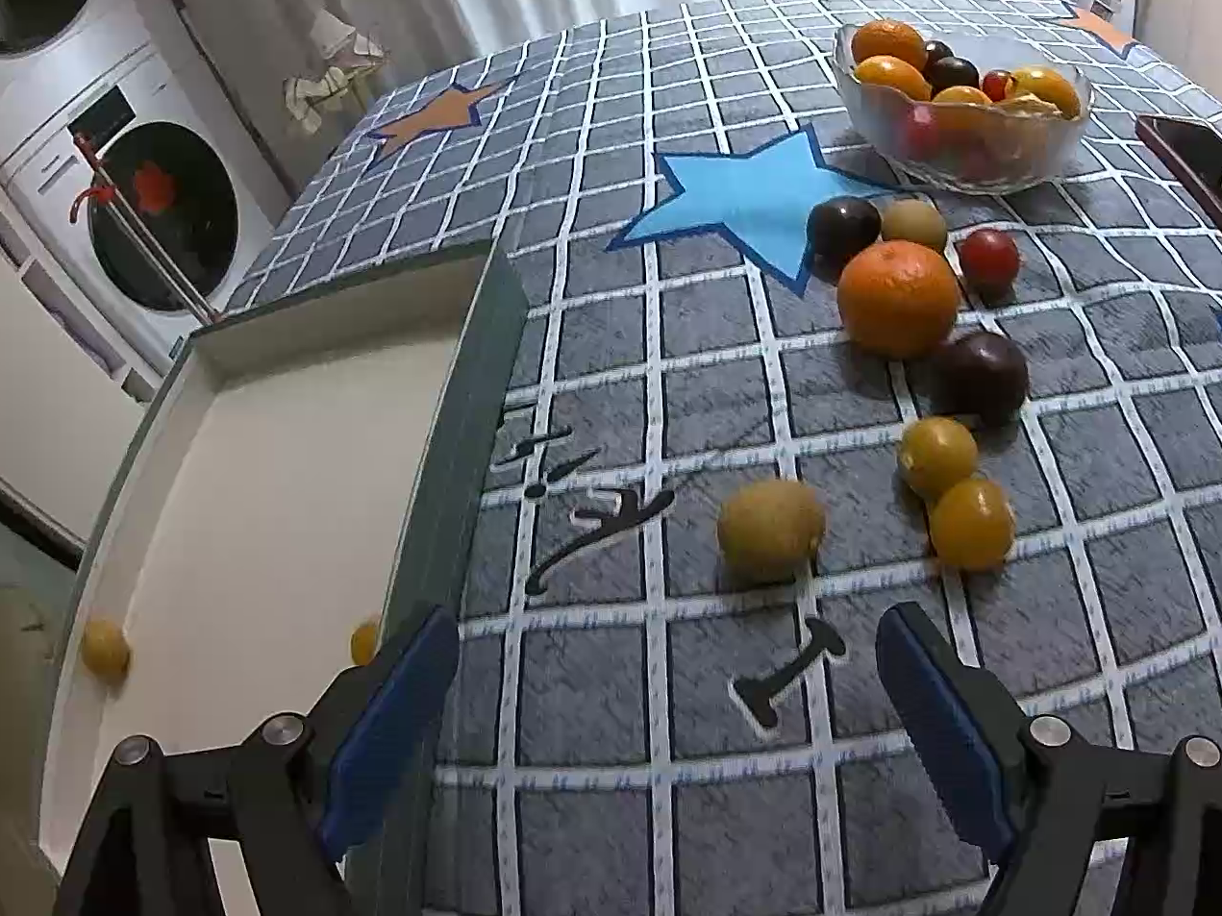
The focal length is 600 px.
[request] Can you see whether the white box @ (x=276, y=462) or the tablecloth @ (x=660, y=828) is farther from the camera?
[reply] The white box
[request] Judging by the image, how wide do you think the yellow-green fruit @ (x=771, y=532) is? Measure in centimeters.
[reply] 2.7 cm
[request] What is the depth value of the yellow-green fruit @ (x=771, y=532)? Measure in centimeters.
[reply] 13.8 cm
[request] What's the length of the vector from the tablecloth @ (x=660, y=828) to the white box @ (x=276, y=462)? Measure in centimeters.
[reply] 21.1 cm
